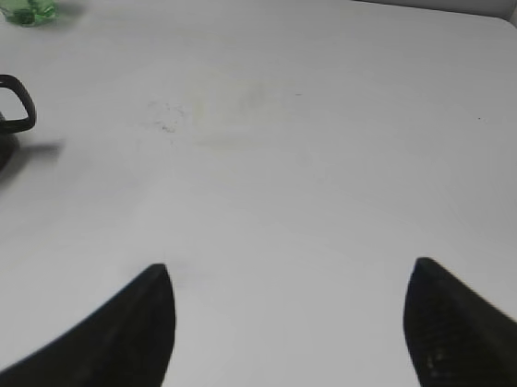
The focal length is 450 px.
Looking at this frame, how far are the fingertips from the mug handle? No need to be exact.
Around 36 cm.

